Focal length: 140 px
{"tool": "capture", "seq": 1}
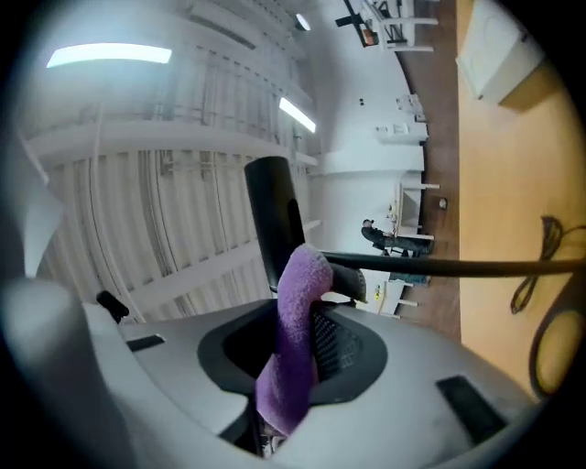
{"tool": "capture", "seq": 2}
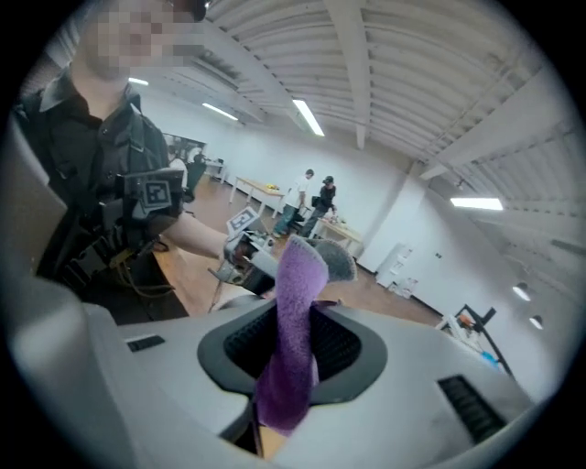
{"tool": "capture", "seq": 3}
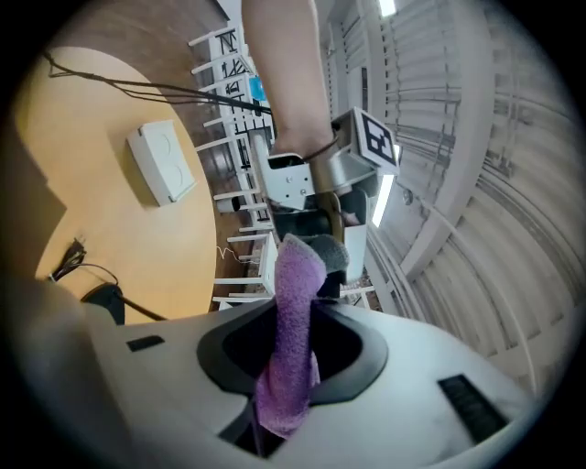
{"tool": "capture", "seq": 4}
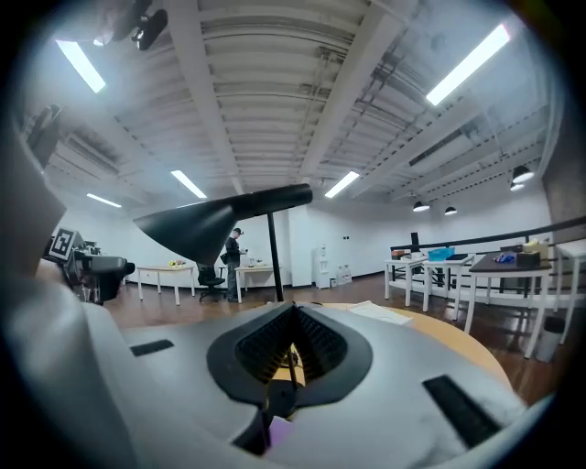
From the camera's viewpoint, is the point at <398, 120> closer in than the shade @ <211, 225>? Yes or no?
no
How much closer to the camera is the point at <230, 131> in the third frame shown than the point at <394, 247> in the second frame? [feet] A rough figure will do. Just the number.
3
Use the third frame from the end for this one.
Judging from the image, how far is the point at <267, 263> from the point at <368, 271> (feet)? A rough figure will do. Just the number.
13
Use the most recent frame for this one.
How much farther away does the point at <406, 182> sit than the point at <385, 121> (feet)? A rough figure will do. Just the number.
6
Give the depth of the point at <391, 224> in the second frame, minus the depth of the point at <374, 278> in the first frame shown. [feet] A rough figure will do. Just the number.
-2
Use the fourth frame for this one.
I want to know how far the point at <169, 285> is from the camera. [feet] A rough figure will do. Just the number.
10
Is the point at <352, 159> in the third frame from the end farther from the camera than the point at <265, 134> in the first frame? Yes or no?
yes
